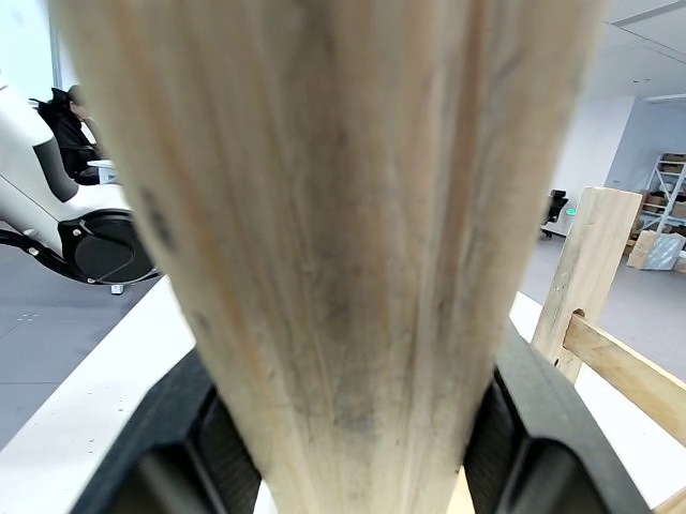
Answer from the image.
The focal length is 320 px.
Could you check which is nearer to the camera, pixel (385, 185) or pixel (41, 242)?

pixel (385, 185)

I need the actual distance from pixel (173, 383) to pixel (31, 489), not the on-screen one. Measure in centimetres. Round it.

28

What depth would a depth sensor at the camera report for pixel (173, 383)? Measure in centimetres. Round it.

6

From this vantage point, how far off is pixel (524, 175)? Measure in centimetres. Round it.

5

Depth to pixel (563, 266), please. Measure in centimetres. Round it.

21

Compared with pixel (250, 466), is pixel (31, 489) farther from the camera?

yes

